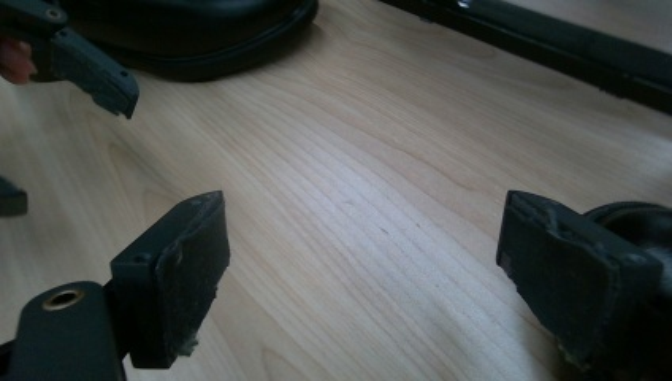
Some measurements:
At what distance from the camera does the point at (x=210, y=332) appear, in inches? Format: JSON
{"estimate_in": 6.5}
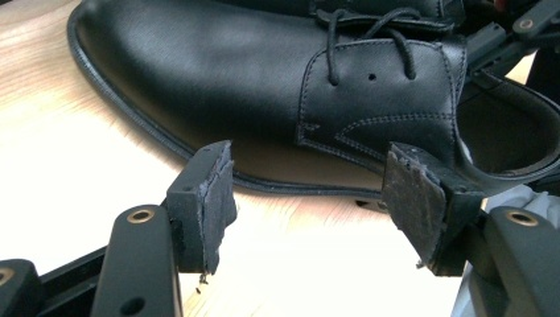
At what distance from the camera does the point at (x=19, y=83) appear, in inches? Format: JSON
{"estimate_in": 6.3}
